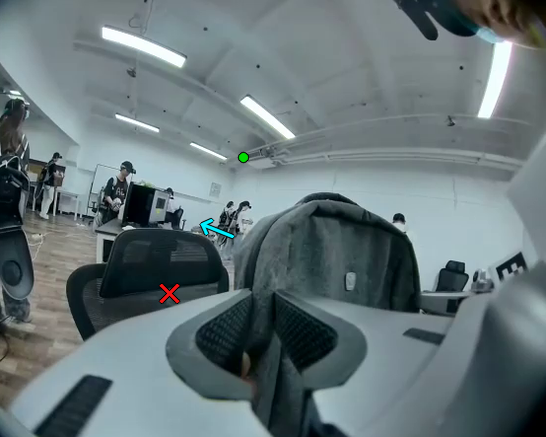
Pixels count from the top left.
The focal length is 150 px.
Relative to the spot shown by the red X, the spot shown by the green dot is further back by 411.4 cm.
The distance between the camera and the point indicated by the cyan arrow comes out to 536.2 cm.
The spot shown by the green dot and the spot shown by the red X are 470.7 cm apart.
